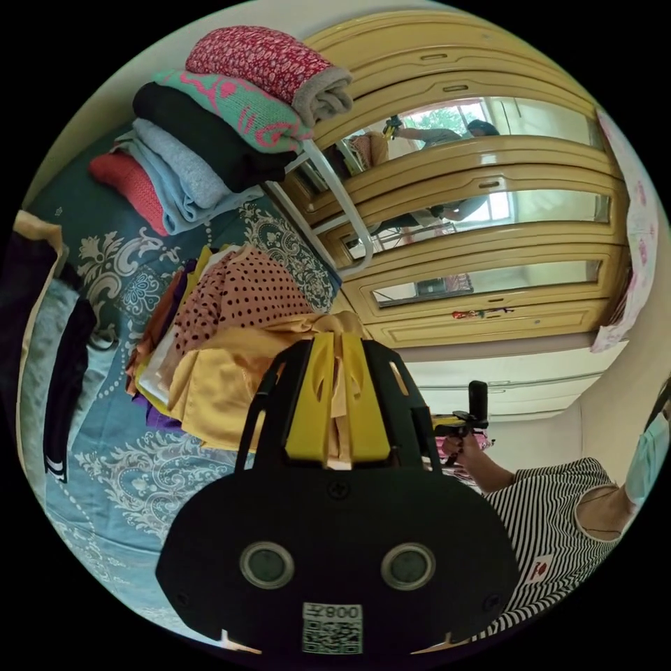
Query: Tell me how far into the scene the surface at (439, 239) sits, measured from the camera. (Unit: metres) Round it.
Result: 0.93 metres
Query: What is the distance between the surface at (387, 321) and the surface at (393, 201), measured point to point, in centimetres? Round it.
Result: 99 centimetres
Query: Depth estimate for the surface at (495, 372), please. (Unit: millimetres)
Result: 1630 millimetres
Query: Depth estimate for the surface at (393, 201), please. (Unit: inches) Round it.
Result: 33 inches
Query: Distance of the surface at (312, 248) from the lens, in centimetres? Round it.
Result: 96 centimetres
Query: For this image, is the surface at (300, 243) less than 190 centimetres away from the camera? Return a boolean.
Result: true
